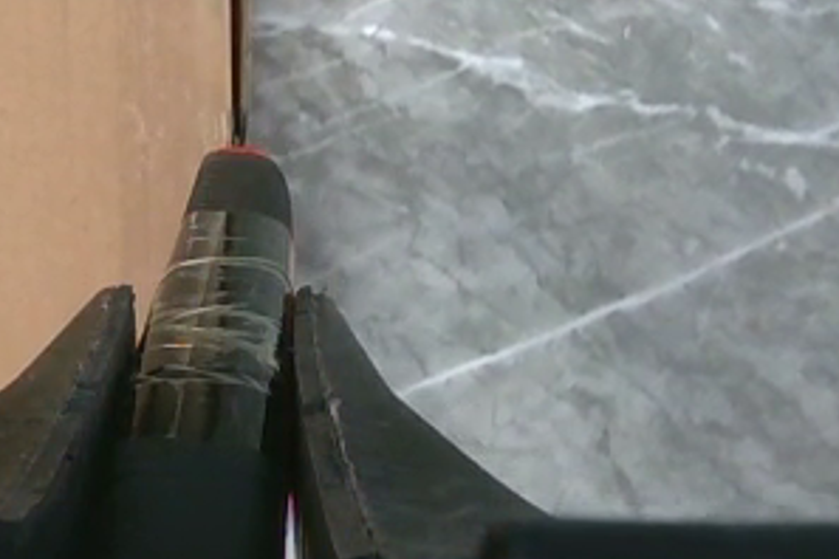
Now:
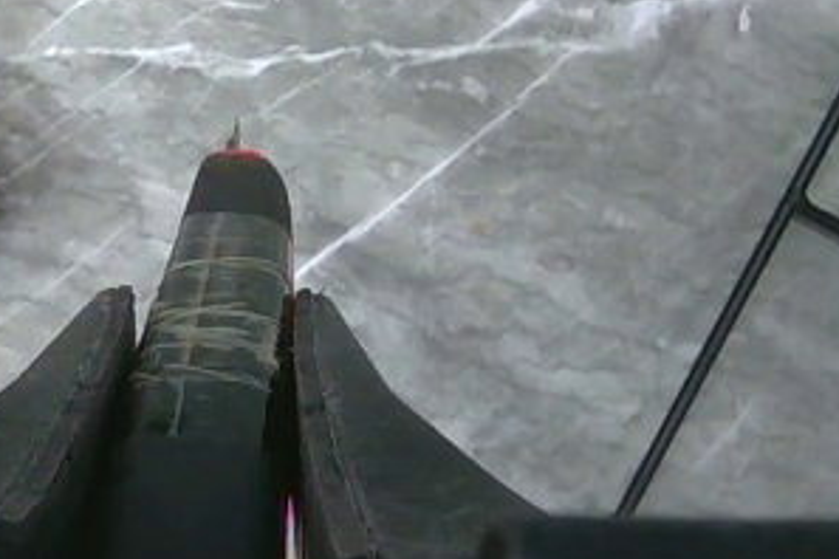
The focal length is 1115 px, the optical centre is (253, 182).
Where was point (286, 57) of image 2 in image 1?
[617, 101]
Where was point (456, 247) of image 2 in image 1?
[726, 339]
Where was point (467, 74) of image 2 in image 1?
[793, 165]
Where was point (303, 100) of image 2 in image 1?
[621, 150]
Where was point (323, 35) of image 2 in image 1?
[661, 86]
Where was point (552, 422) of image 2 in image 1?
hidden
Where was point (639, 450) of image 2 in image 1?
out of view
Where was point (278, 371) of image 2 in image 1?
on the gripper
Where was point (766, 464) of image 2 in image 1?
out of view
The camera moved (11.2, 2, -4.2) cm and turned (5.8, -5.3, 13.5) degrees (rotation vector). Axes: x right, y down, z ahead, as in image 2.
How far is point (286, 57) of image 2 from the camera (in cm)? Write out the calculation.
Match in image 1: (617, 101)
Lens distortion: small
With the camera's turn undone = (617, 101) rotated by (-5.8, 5.3, -13.5) degrees = (715, 115)
Disparity in x = 715 - 286 = 429 px
Pixels from centre = 715 - 253 = 462 px
Depth = (focal length · move right - pixels from centre · move ahead) / disparity = (1115 · 11.2 - 462 · (-4.2)) / 429 = (12488 - (-1940.4)) / 429 = 14428.4 / 429 = 33.6 cm
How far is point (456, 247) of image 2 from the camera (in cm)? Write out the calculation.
Match in image 1: (726, 339)
Lens distortion: small
With the camera's turn undone = (726, 339) rotated by (-5.8, 5.3, -13.5) degrees = (900, 330)
Disparity in x = 900 - 456 = 444 px
Pixels from centre = 900 - 253 = 647 px
Depth = (focal length · move right - pixels from centre · move ahead) / disparity = (1115 · 11.2 - 647 · (-4.2)) / 444 = (12488 - (-2717.4)) / 444 = 15205.4 / 444 = 34.2 cm
